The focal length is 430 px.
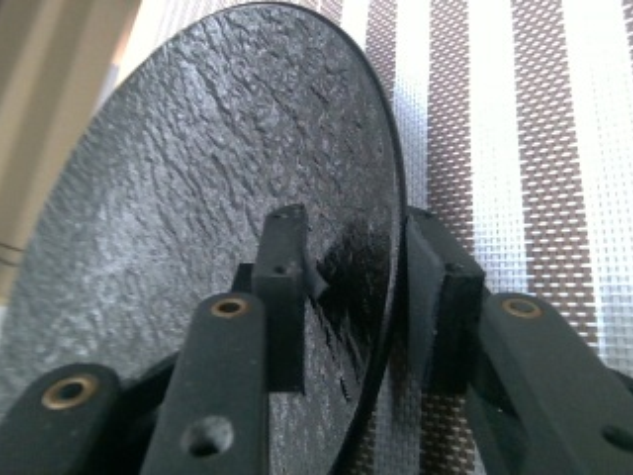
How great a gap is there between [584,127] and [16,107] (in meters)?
1.602

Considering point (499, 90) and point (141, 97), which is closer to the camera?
point (499, 90)

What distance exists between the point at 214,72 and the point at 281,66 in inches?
1.65

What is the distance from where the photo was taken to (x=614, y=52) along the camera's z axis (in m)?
0.095

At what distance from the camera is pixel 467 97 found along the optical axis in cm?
11.5

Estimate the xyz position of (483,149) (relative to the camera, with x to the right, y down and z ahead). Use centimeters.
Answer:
(4.1, -2.2, 10.7)

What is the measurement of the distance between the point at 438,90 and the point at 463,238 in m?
0.046

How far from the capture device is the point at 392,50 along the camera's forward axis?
13.7 centimetres

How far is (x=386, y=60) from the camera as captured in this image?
13.7cm

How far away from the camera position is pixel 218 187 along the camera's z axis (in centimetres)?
14.9

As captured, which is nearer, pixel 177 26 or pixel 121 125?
pixel 121 125

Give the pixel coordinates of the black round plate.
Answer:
(202,198)

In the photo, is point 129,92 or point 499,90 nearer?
point 499,90

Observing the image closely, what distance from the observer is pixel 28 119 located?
1318mm

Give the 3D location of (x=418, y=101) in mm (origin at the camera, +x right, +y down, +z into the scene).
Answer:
(29, -39, 124)

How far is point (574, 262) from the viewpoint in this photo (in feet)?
0.286

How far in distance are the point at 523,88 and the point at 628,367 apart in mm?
66

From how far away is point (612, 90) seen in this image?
0.305 feet

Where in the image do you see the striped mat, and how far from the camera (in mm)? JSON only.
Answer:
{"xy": [527, 149], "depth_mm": 100}
